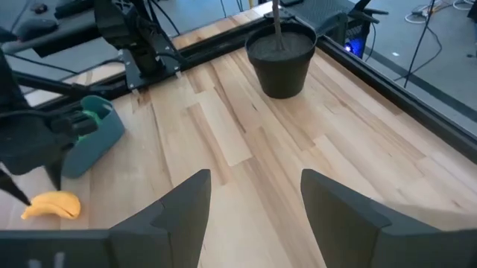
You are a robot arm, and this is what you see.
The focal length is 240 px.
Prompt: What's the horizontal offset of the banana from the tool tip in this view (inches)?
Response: About 11.2 inches left, I think.

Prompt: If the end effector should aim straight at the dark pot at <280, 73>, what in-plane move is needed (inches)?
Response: About 2.4 inches right and 0.5 inches up.

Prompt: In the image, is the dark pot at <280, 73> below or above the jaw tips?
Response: In the image, the dark pot at <280, 73> is above the jaw tips.

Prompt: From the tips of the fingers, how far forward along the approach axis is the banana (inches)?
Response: Around 8.4 inches forward.

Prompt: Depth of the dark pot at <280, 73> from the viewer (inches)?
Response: I'd estimate 15.6 inches.

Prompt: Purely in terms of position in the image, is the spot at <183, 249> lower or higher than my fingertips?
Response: In the image, the spot at <183, 249> appears lower than the fingertips.

